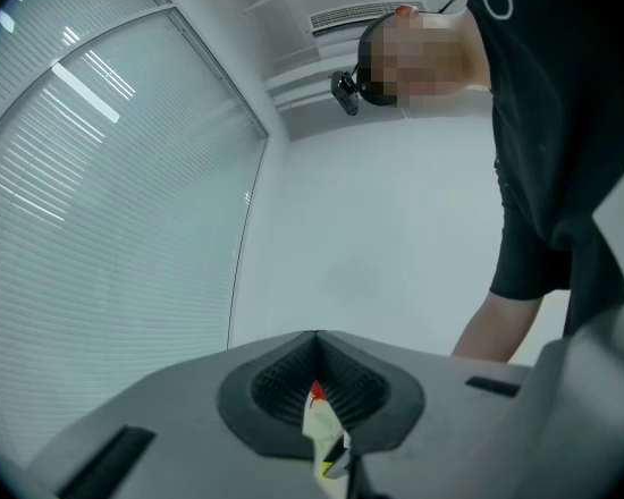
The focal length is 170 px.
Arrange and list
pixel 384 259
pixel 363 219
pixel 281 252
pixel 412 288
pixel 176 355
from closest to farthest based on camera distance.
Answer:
1. pixel 176 355
2. pixel 412 288
3. pixel 384 259
4. pixel 363 219
5. pixel 281 252

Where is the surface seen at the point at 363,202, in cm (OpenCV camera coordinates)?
(32.8, -29.9, 103.8)

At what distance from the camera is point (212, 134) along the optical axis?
2.330ft

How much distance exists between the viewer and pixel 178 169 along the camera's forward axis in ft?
1.842

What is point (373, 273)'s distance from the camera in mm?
894

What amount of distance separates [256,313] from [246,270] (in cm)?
27.1

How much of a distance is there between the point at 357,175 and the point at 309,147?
0.574 meters

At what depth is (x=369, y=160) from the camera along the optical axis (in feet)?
3.681

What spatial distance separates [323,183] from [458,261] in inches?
38.99

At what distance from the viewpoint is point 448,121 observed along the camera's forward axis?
98.8cm

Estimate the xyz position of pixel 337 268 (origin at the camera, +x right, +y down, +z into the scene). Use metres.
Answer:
(0.147, 0.108, 0.972)

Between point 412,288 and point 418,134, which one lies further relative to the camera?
point 418,134

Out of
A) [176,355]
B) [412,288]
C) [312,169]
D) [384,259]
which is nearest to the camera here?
[176,355]

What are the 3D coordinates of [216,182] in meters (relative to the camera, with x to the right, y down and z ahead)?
(-0.481, -0.338, 0.754)

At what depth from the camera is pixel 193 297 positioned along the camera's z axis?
0.619m

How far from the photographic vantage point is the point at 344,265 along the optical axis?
96.2 centimetres

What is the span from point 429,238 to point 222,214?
3.631 feet

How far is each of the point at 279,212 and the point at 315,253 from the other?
1.473 feet

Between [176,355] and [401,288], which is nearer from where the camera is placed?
[176,355]

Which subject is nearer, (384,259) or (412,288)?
(412,288)

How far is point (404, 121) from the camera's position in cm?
112.9

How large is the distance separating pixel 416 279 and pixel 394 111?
1.468 m

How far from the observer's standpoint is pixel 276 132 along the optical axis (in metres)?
1.253
